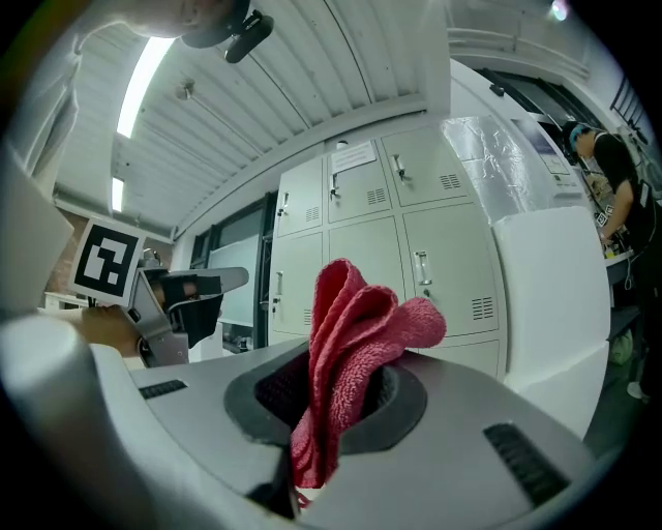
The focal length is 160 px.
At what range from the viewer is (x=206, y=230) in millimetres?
2994

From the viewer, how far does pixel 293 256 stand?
2.262 ft

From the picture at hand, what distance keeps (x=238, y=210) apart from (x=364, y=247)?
9.003ft

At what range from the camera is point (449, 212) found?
447mm

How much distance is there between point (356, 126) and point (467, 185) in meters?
1.42

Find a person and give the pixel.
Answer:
[619, 162]

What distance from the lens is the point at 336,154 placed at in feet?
2.37

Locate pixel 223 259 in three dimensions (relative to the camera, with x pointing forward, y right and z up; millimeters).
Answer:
(2395, -1856, 32)

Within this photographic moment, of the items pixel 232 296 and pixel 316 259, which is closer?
pixel 316 259

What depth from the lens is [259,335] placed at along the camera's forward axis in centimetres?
156.6

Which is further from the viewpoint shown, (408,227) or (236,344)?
(236,344)

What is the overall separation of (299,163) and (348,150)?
1.22 m

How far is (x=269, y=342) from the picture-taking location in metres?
0.65

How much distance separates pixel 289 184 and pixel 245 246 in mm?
1706

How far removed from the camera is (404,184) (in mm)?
537

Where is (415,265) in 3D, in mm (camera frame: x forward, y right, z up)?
(466, 270, -14)

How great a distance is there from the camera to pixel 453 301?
391mm

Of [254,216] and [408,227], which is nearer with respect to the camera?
[408,227]
